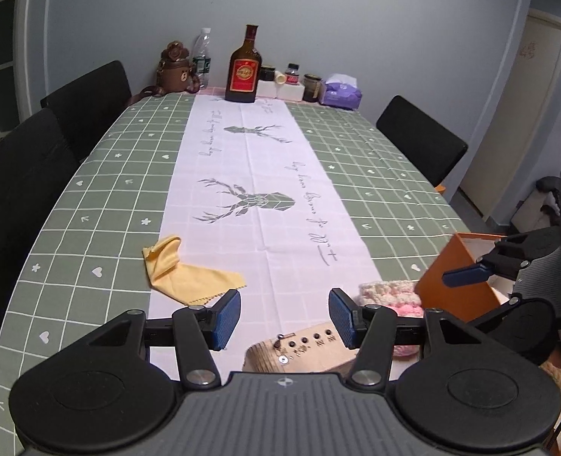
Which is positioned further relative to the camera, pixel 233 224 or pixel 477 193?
pixel 477 193

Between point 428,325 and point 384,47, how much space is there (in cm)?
115.8

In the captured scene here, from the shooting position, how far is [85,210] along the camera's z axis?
35.3 cm

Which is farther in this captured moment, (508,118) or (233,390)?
(508,118)

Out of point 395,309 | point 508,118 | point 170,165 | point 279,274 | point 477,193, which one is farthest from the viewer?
point 477,193

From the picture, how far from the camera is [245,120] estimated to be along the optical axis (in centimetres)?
70.0

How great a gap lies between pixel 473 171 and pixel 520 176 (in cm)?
58.4

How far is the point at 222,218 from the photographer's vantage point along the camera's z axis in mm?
403

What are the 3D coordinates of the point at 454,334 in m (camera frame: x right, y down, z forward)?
(0.059, 0.037, 0.079)

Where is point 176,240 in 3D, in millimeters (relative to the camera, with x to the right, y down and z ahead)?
(-122, 14, 317)

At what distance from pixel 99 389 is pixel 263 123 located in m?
0.73

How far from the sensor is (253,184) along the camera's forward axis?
480 millimetres

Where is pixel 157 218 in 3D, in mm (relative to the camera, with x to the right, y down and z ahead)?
(-175, -13, 375)

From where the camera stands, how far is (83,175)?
41.3 cm

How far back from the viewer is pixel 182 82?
79.4 centimetres

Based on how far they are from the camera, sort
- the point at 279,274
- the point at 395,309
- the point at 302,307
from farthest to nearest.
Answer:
1. the point at 279,274
2. the point at 302,307
3. the point at 395,309

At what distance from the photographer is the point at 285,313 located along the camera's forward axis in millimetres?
304

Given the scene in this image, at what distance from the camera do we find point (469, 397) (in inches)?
1.71

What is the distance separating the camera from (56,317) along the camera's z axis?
22.6 cm

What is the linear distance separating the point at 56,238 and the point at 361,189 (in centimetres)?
53.8

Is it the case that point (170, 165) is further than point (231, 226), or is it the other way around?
point (170, 165)

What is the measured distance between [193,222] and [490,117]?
64.20 inches

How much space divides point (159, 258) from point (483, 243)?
411mm
